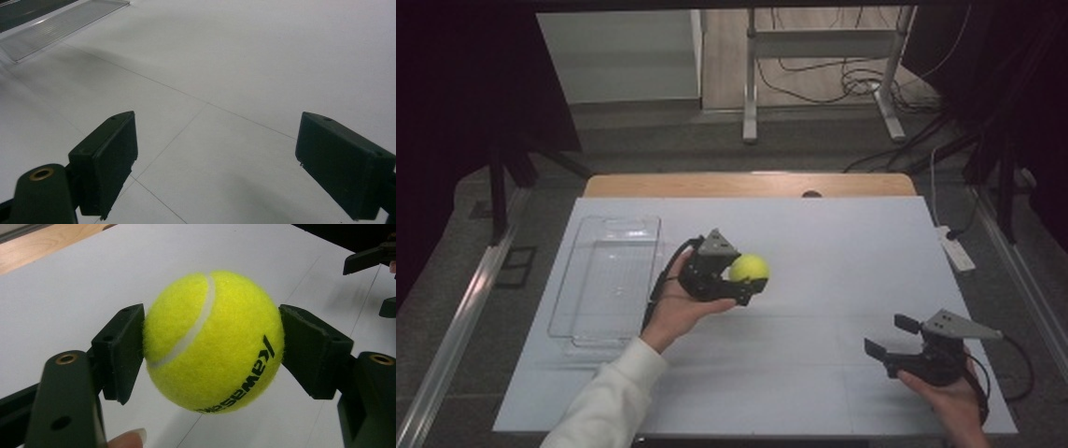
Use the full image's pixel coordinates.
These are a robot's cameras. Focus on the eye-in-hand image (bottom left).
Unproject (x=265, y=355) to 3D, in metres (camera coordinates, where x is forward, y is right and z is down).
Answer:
(0.084, 0.028, 0.008)

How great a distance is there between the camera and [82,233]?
35.6cm

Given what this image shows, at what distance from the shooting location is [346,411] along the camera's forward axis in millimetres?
71

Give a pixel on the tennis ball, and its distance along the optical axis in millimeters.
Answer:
[213,340], 78 millimeters

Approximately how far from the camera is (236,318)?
0.259ft

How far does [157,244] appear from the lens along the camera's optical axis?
1.076ft

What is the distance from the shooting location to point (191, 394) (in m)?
0.086

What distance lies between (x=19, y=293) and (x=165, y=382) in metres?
0.262

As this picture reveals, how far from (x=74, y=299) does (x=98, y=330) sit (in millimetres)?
58

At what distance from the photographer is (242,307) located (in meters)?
0.081

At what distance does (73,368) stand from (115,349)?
0.015 meters

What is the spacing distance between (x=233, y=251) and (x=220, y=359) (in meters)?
0.311

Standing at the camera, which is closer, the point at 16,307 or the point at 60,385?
the point at 60,385

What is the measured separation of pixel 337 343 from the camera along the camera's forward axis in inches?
2.90

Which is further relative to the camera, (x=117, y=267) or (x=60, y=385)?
(x=117, y=267)

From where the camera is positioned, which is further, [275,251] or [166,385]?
[275,251]

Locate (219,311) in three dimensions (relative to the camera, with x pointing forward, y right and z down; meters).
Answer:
(0.079, 0.009, -0.009)

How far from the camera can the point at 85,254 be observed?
296 mm
